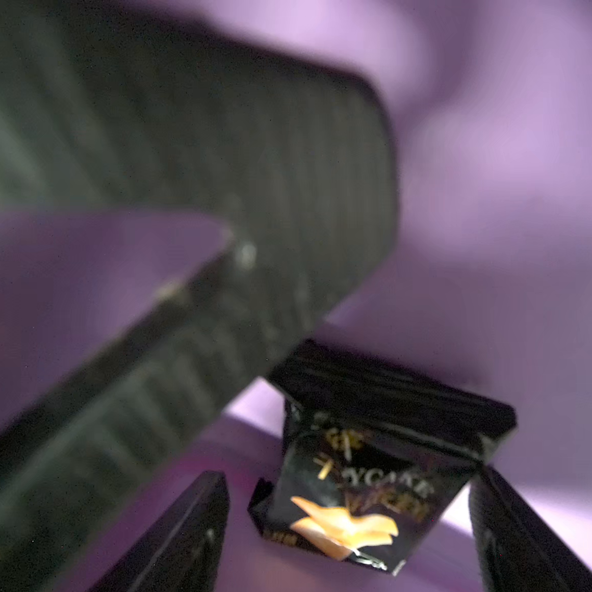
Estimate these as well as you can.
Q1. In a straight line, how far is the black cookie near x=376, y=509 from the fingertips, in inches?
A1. 0.3 in

